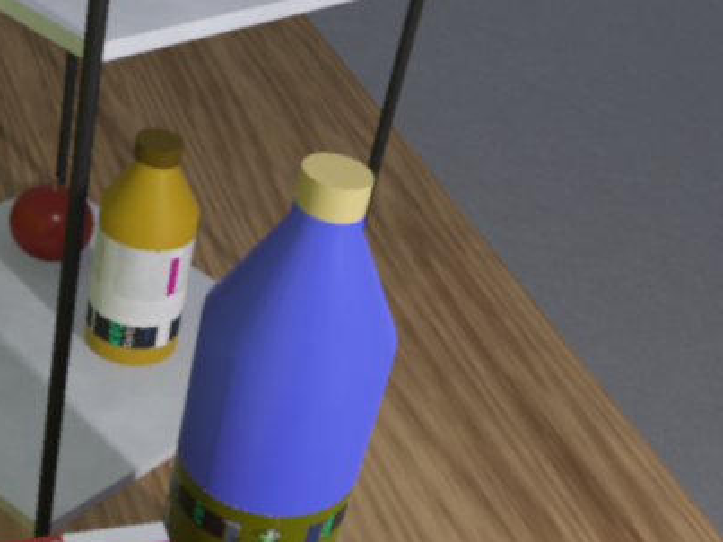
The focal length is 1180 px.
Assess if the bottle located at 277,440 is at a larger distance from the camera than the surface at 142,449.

no

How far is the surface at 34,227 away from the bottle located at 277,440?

roughly 429 mm

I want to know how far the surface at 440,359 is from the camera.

roughly 937 mm

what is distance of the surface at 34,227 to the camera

roughly 880 mm

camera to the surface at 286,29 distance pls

roughly 1424 mm

